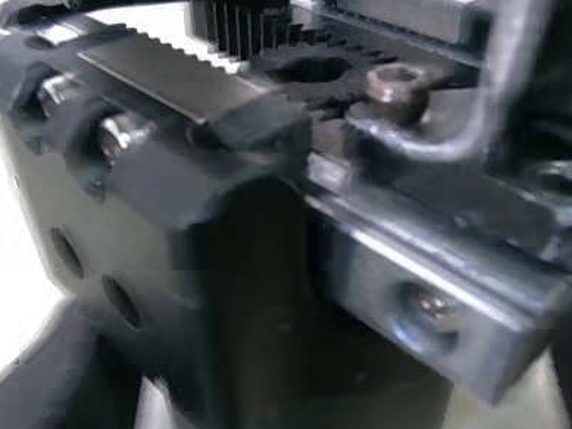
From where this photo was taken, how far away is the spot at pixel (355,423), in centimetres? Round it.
7
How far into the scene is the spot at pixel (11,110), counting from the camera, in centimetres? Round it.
6
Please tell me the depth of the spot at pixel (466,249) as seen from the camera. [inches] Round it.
2
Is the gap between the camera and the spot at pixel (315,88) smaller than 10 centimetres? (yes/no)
Yes.
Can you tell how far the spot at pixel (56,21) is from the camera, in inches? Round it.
3
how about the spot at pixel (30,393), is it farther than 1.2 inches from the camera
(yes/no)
Yes.
